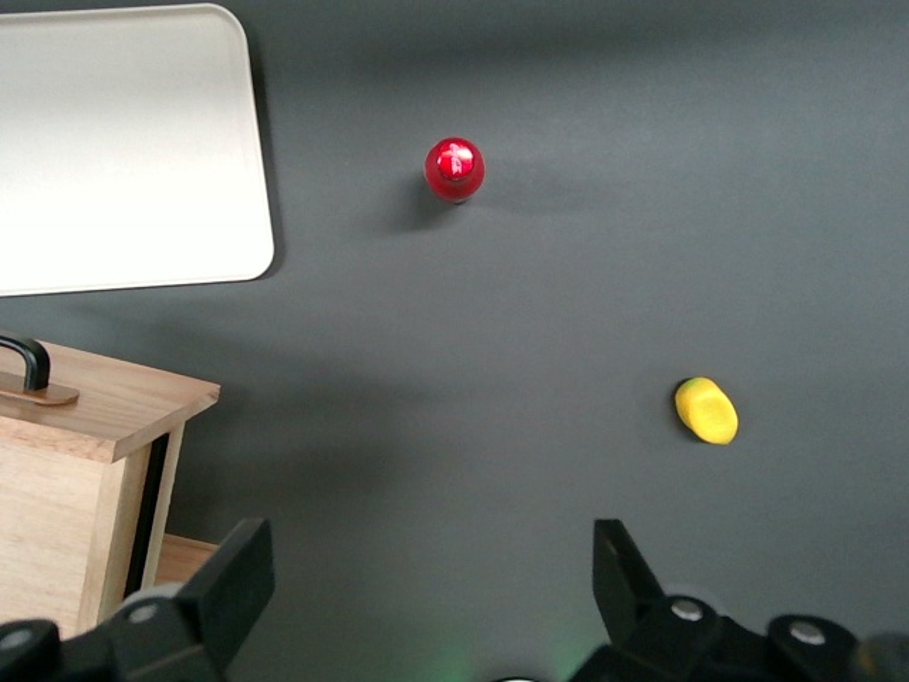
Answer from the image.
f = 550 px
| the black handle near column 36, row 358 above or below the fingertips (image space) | above |
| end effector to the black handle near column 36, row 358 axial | 19.1 centimeters |
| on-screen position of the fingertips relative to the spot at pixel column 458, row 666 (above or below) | above |
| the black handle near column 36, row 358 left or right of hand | left |
